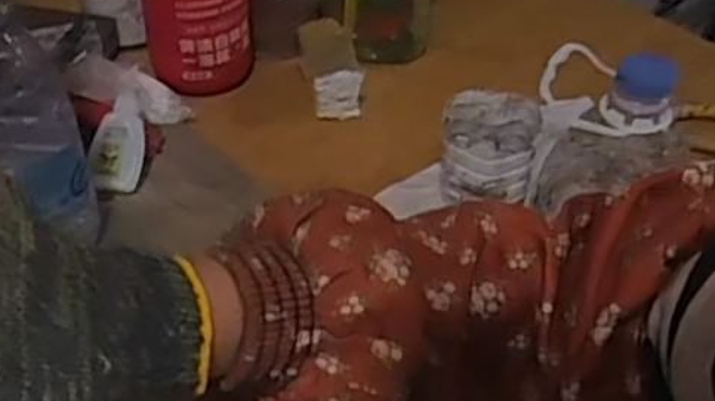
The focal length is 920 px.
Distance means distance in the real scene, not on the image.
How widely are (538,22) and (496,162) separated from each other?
1.071ft

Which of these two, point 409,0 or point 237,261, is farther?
point 409,0

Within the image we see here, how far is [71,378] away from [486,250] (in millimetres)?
166

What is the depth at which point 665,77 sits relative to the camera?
0.541 meters

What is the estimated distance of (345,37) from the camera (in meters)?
0.784

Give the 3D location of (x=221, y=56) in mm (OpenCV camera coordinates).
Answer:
(-110, -116, 741)

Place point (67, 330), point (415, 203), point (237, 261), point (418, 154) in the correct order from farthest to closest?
1. point (418, 154)
2. point (415, 203)
3. point (237, 261)
4. point (67, 330)

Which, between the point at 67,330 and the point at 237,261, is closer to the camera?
the point at 67,330

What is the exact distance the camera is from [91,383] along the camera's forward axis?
24.4 cm

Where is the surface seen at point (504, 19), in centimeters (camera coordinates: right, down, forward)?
(14.3, -17.7, 90.4)

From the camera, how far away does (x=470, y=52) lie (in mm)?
849

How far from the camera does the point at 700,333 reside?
0.292 m

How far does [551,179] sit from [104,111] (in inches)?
13.20

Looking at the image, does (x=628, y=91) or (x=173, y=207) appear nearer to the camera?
(x=628, y=91)

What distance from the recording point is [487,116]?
0.669 m

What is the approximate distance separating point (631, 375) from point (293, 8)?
0.530 meters

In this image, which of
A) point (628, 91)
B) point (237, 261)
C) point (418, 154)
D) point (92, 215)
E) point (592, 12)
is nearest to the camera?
point (237, 261)

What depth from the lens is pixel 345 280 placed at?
0.296 meters

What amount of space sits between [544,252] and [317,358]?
9.8cm

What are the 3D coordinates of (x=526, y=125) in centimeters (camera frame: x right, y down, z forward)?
(12.3, -5.5, 67.3)

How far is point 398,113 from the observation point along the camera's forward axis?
77.4 centimetres

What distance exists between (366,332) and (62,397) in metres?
0.099

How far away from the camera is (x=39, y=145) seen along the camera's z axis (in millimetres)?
546
